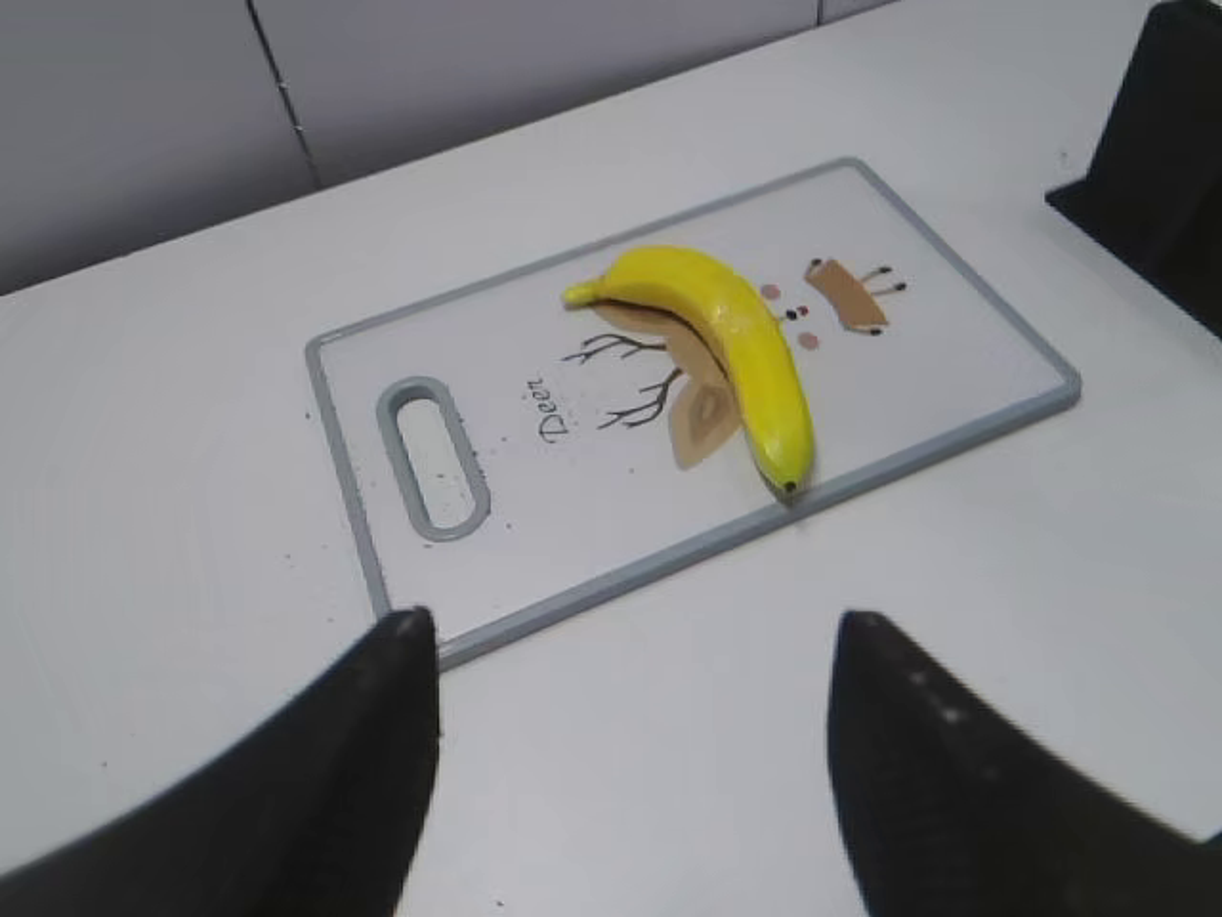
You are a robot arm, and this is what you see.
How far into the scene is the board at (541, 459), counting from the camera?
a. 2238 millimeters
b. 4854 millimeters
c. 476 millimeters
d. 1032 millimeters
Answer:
c
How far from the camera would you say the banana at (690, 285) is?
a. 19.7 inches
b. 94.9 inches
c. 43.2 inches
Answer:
a
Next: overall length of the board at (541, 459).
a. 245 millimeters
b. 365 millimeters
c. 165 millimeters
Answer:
b
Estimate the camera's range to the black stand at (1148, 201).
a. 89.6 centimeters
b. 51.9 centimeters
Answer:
b
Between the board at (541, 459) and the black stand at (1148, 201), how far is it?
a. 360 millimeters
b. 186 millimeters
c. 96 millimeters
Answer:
a
